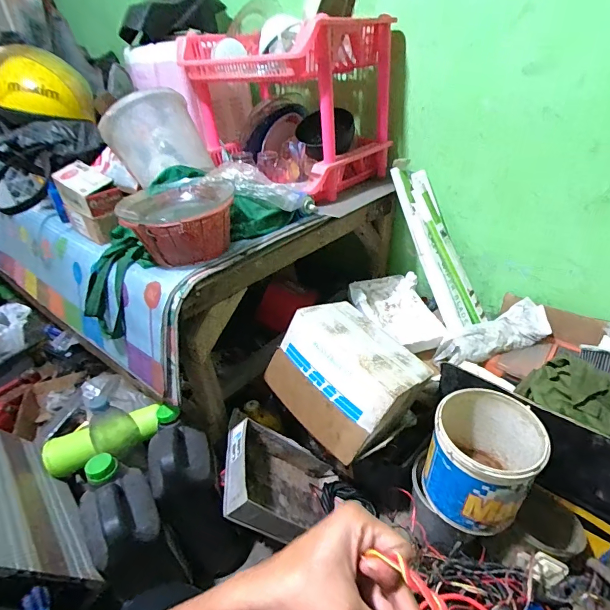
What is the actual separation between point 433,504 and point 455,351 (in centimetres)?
36.0

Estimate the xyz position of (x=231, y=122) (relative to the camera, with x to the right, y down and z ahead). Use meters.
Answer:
(-0.214, -0.537, 1.162)

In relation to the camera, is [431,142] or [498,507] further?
[431,142]

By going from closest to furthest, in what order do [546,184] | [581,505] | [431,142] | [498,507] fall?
1. [498,507]
2. [581,505]
3. [546,184]
4. [431,142]

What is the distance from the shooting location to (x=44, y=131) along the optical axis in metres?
0.93

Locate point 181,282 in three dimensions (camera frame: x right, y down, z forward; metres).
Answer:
(-0.208, -0.038, 0.667)

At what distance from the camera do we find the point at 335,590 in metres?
0.23

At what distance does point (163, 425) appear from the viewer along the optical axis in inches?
30.66

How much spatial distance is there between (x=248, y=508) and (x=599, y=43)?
105.6 cm

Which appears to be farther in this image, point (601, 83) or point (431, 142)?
point (431, 142)

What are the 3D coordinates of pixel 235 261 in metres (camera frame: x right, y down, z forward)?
(-0.128, -0.079, 0.728)

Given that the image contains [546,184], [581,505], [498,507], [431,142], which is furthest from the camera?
[431,142]

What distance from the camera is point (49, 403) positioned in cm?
124.9

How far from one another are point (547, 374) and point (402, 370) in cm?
31.0

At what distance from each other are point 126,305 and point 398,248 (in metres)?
0.79

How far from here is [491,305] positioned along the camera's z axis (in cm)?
103.7

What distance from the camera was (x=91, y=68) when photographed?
5.156ft

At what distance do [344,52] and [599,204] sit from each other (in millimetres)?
663

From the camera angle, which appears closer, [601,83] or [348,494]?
[601,83]

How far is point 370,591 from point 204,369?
57.9cm

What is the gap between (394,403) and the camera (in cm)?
67.5

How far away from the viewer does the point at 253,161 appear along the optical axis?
1029mm

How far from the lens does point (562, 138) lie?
79.6 cm
